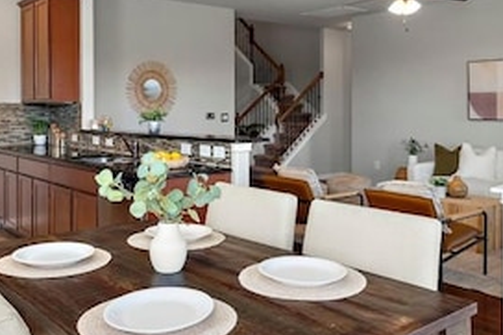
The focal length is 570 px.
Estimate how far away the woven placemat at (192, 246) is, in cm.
220.5
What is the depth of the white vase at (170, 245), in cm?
180.7
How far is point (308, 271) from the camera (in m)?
1.792
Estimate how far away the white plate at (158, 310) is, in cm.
146.2
